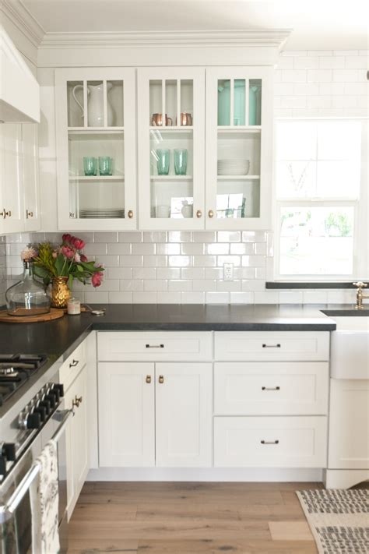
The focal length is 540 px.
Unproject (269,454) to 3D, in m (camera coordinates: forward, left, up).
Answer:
(3.01, -0.48, -0.99)

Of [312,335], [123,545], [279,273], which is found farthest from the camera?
[279,273]

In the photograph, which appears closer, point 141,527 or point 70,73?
point 141,527

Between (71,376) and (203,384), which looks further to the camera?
(203,384)

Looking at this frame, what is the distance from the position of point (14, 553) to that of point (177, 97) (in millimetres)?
2474

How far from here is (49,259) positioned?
3230 millimetres

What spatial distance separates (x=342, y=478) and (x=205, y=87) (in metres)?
2.35

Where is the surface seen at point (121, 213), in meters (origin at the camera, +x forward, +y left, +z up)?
(3.22, 0.38, 0.38)

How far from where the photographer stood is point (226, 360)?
9.71 feet

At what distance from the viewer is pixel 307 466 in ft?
9.88

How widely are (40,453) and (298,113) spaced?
8.84 feet

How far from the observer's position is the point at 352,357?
288cm

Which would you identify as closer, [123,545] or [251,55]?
[123,545]

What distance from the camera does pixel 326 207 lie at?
3.65 meters

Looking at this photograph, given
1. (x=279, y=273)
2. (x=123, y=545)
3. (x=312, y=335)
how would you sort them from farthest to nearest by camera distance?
(x=279, y=273)
(x=312, y=335)
(x=123, y=545)

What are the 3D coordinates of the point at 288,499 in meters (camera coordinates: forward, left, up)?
(2.91, -0.56, -1.20)

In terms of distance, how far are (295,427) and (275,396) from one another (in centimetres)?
21

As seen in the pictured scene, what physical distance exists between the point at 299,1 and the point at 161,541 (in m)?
2.69

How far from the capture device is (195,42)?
310cm

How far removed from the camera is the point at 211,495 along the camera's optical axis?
2943mm

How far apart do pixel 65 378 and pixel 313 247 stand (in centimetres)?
202

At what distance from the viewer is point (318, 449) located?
3.00m

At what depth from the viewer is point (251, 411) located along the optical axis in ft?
9.79
